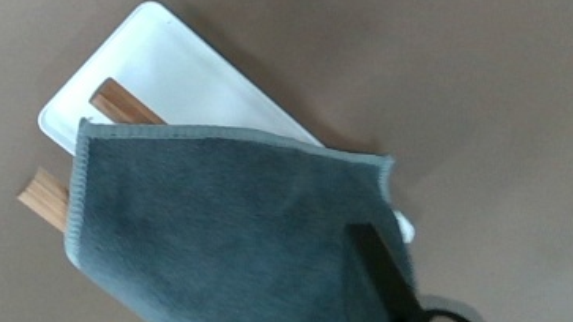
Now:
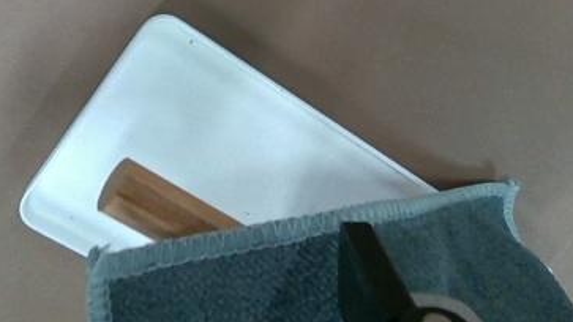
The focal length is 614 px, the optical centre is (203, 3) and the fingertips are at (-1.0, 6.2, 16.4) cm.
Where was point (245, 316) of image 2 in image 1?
[162, 173]
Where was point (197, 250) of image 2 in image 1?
[140, 133]
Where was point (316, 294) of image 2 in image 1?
[205, 169]
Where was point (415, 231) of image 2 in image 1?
[282, 154]
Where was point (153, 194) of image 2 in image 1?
[122, 99]
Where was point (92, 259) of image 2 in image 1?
[82, 125]
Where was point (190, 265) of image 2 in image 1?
[135, 140]
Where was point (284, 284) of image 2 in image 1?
[188, 160]
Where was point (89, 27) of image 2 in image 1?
[101, 2]
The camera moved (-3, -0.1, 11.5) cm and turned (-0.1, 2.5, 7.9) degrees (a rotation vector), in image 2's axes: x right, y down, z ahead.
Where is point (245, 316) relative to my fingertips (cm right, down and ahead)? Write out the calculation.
Same point in image 1: (162, 173)
Lens distortion: small
With the camera's turn undone = (162, 173) rotated by (0.1, -2.5, -7.9) degrees = (159, 178)
Shift in y = 178 - 316 = -138 px
Pixels from centre = 178 - 3 = 175 px
Depth = (focal length · move down - pixels from centre · move ahead) / shift = (614 · (-0.1) - 175 · 11.5) / (-138) = (-61.4 - 2012.5) / (-138) = -2073.9 / (-138) = 15.0 cm
Right of the camera = (x - centre x) · depth / focal length = (245 - 203) · 15.0 / 614 = 1.0 cm
Down from the camera = (y - centre y) · depth / focal length = (316 - 3) · 15.0 / 614 = 7.6 cm
Offset = (right, down, depth) - fingertips = (1.0, 7.6, 15.0) - (-1.0, 6.2, 16.4) = (2.0, 1.4, -1.4) cm
Is that point where the fingertips would close? maybe
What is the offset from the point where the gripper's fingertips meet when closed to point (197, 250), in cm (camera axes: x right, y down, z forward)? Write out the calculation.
Same point in image 1: (140, 133)
Lens distortion: small
With the camera's turn undone = (140, 133) rotated by (0.1, -2.5, -7.9) degrees = (131, 142)
Shift in y = 142 - 250 = -108 px
Pixels from centre = 142 - 3 = 139 px
Depth = (focal length · move down - pixels from centre · move ahead) / shift = (614 · (-0.1) - 139 · 11.5) / (-108) = (-61.4 - 1598.5) / (-108) = -1659.9 / (-108) = 15.4 cm
Right of the camera = (x - centre x) · depth / focal length = (197 - 203) · 15.4 / 614 = -0.2 cm
Down from the camera = (y - centre y) · depth / focal length = (250 - 3) · 15.4 / 614 = 6.2 cm
Offset = (right, down, depth) - fingertips = (-0.2, 6.2, 15.4) - (-1.0, 6.2, 16.4) = (0.8, 0.0, -1.0) cm
Is that point where the fingertips would close? yes
